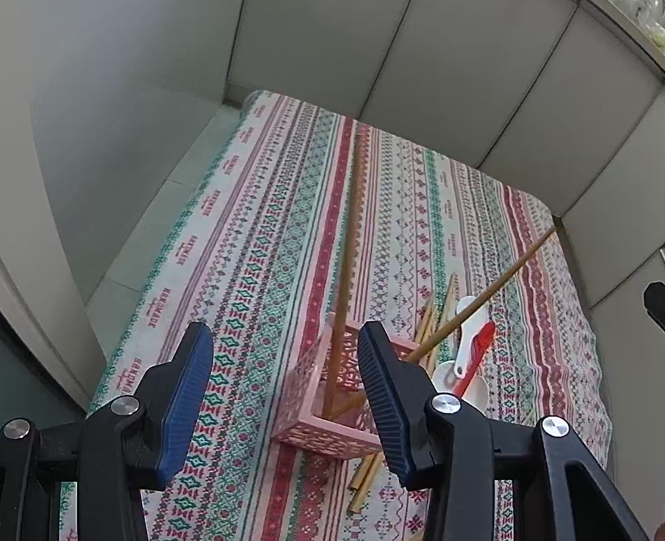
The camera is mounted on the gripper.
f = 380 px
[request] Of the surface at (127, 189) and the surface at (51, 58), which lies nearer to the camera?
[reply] the surface at (51, 58)
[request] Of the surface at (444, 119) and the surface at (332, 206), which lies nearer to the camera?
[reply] the surface at (332, 206)
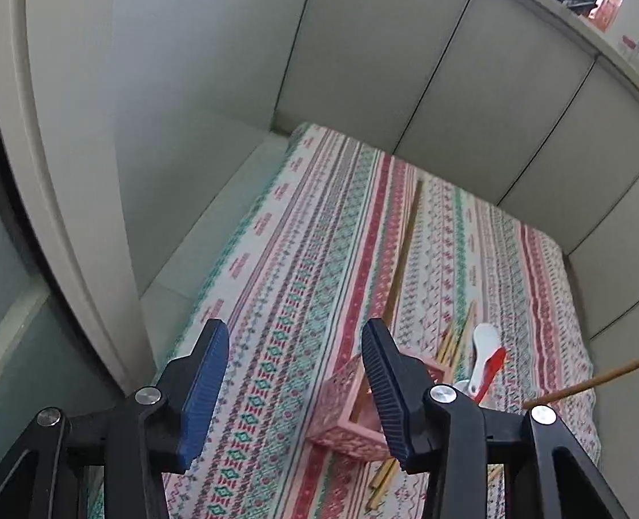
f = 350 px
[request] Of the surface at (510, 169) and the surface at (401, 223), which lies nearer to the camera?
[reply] the surface at (401, 223)
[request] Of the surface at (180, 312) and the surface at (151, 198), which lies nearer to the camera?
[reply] the surface at (151, 198)
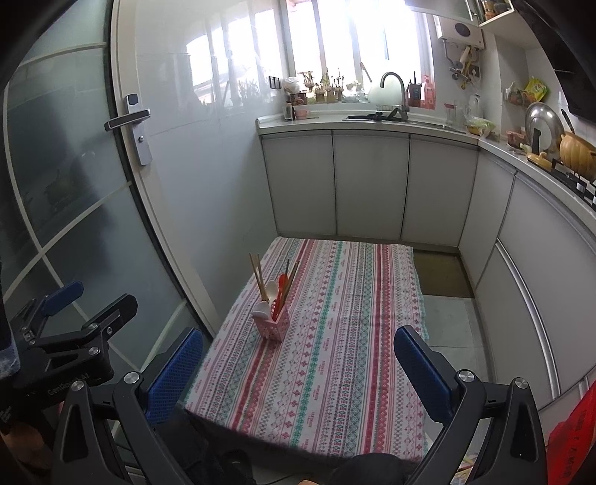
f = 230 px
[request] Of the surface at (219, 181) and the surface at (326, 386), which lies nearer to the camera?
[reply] the surface at (326, 386)
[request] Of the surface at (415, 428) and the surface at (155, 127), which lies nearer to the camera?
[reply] the surface at (415, 428)
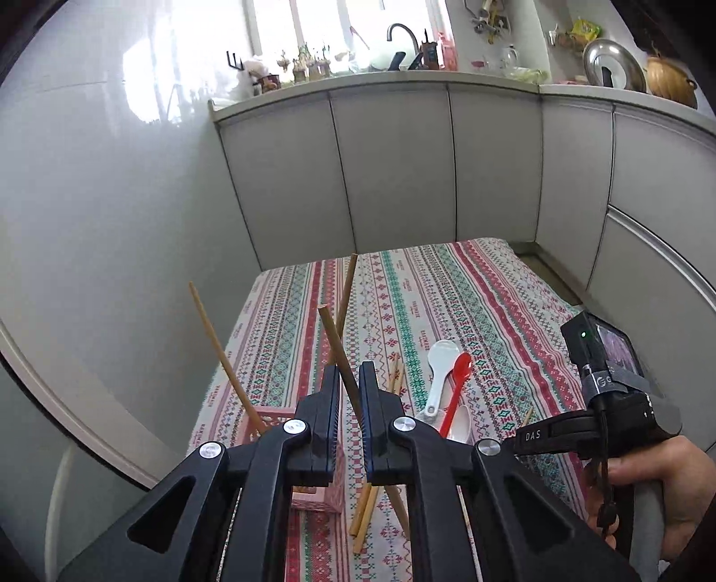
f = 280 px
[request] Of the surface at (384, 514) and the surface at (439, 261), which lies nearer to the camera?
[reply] the surface at (384, 514)
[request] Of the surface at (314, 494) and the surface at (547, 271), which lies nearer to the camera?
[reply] the surface at (314, 494)
